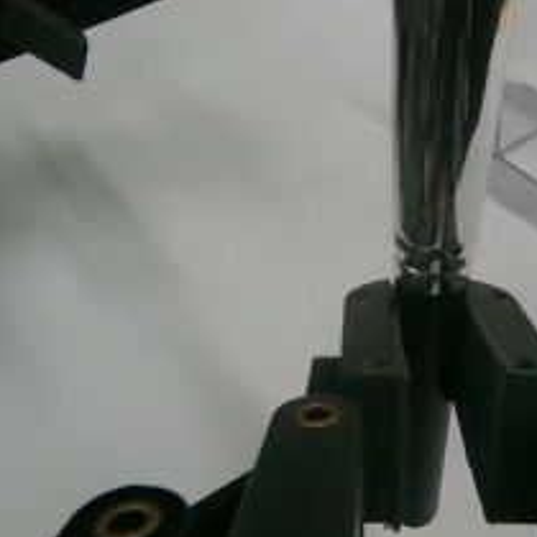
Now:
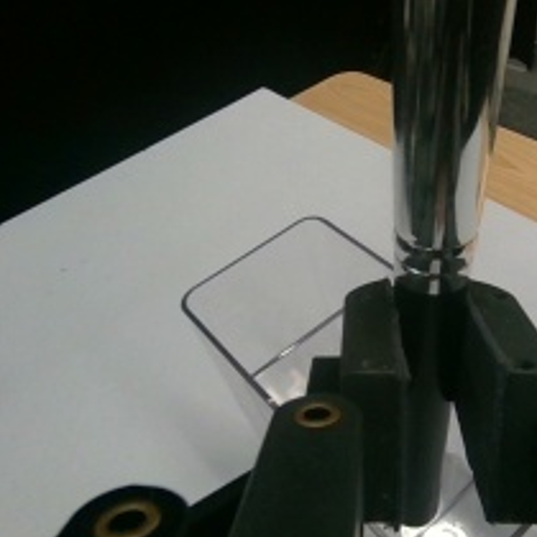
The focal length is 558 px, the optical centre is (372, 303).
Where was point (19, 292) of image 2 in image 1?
[208, 35]
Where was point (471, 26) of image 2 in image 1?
on the gripper
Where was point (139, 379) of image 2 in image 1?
[330, 88]
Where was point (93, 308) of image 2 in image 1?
[278, 44]
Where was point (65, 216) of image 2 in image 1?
out of view
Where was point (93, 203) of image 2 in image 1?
out of view
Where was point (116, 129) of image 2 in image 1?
out of view
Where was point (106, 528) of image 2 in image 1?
on the gripper
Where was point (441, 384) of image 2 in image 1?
on the gripper
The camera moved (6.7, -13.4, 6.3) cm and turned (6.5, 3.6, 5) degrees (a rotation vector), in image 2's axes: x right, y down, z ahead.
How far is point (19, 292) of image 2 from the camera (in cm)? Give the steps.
Match in image 1: (208, 35)
Lens distortion: small
With the camera's turn undone = (208, 35) rotated by (-6.5, -3.6, -5) degrees = (158, 120)
Shift in y = 120 - 292 = -172 px
Pixels from centre = 120 - 303 = -183 px
Depth = (focal length * move down - pixels from centre * move ahead) / shift = (558 * (-13.4) - (-183) * 6.3) / (-172) = (-7477.2 - (-1152.9)) / (-172) = -6324.3 / (-172) = 36.8 cm
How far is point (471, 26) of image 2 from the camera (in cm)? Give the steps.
Match in image 1: it moves with the camera, so can't triangulate
Depth ~ 6.7 cm
